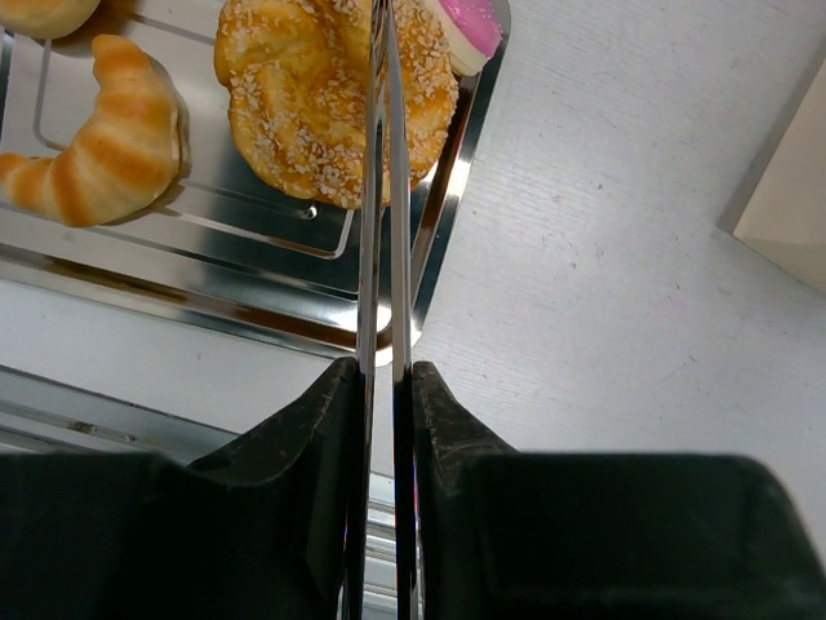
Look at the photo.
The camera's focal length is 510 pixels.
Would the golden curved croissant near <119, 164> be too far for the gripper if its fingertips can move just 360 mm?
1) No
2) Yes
1
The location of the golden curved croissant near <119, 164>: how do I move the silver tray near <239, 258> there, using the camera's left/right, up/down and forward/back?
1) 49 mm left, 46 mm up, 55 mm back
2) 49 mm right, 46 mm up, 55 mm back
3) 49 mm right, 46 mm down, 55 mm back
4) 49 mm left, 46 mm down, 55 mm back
1
